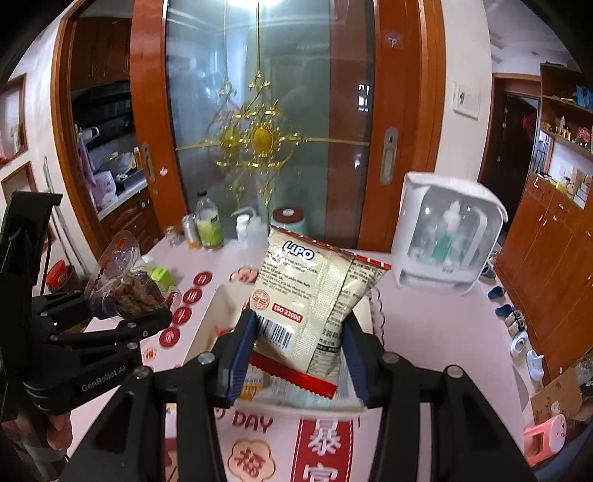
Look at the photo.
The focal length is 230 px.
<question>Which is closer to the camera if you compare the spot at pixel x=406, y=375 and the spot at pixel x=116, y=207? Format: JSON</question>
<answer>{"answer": "spot at pixel x=406, y=375"}</answer>
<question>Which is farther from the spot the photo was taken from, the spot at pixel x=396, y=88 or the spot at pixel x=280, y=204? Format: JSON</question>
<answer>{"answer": "spot at pixel x=280, y=204"}</answer>
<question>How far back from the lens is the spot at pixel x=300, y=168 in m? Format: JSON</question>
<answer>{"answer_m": 0.620}</answer>
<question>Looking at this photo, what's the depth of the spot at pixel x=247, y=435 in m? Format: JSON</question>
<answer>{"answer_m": 0.294}</answer>
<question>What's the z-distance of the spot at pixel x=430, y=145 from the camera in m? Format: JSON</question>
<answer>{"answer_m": 0.471}</answer>
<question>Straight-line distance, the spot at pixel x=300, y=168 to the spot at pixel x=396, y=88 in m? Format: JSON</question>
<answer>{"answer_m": 0.358}</answer>
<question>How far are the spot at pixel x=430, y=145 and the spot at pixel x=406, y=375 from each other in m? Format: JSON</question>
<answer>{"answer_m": 0.610}</answer>
